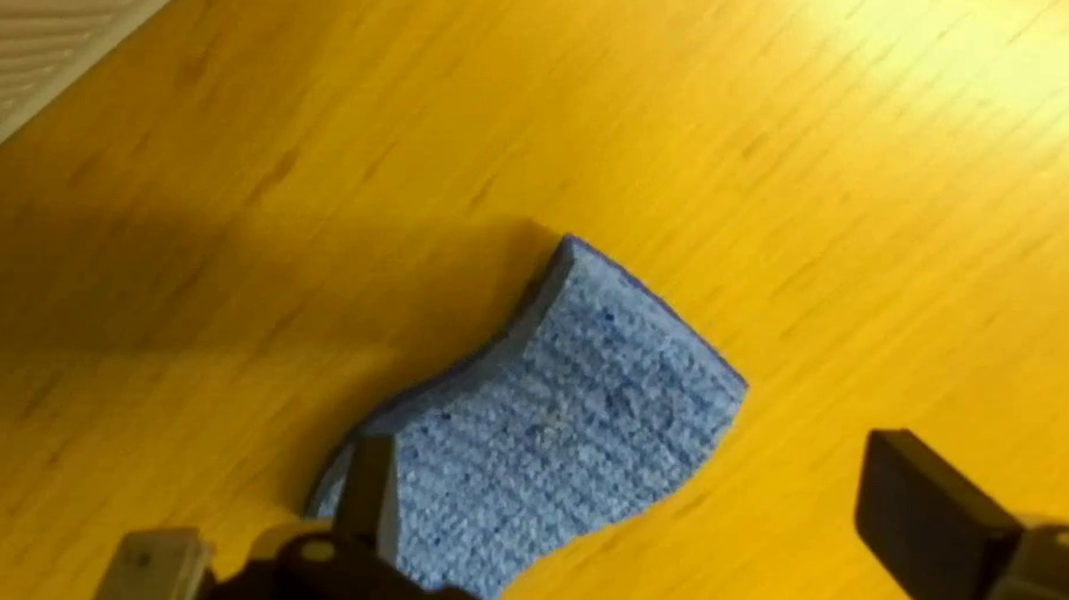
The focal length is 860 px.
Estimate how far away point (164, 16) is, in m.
0.21
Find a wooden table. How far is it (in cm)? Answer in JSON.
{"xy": [899, 305], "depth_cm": 23.5}
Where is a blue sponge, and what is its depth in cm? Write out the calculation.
Position in the image: (540, 428)
Edge pixels: (454, 366), (600, 528)
Apparent span = √((600 − 454)² + (528 − 366)²) = 218 px
Physical span ≈ 6.2 cm
Depth = focal length × physical span ÷ apparent span = 860 × 6.2 ÷ 218 = 24.5 cm
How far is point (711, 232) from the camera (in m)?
0.23
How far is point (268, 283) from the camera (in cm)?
23.2
